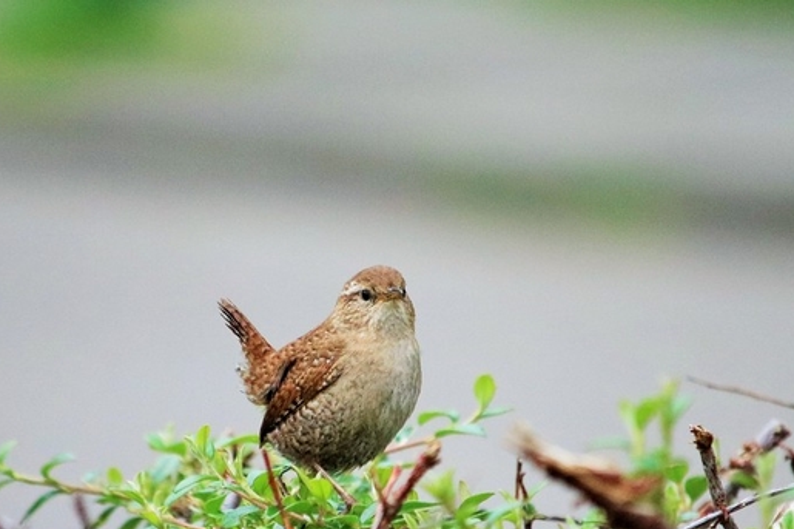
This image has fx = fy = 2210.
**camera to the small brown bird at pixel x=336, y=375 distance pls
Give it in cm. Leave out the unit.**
74.9

